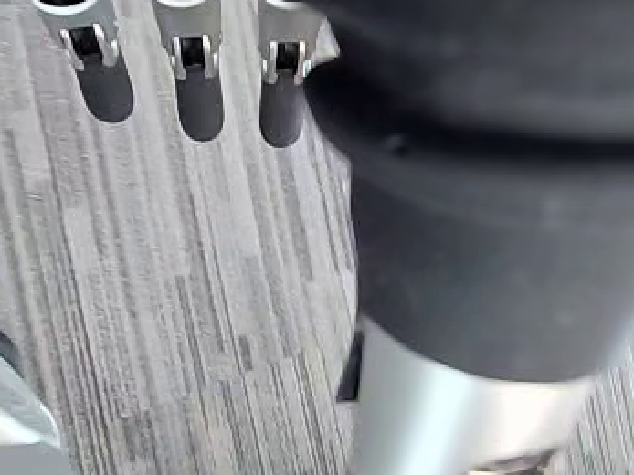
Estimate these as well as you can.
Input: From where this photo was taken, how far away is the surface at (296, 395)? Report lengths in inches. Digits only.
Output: 30.0
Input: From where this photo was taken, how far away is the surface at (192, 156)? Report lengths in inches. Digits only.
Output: 27.1
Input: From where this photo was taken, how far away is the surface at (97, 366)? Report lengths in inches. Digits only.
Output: 23.6
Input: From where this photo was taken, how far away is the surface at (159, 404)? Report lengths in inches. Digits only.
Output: 25.2
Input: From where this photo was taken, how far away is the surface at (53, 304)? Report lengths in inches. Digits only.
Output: 22.7
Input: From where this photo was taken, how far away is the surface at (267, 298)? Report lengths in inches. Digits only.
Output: 29.3
